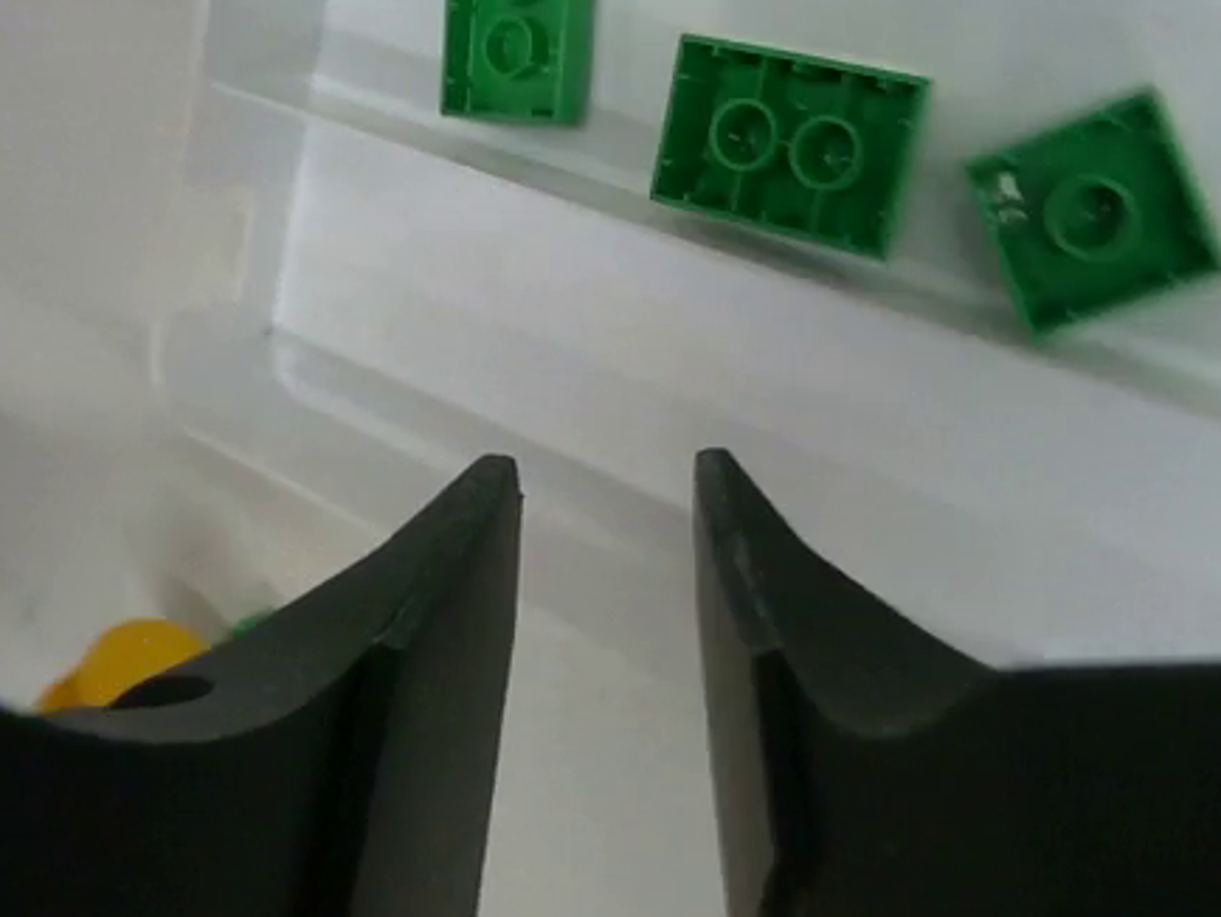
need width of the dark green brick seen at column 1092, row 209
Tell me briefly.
Probably around 30mm.
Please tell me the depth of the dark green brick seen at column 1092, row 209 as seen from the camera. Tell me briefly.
About 176mm from the camera.
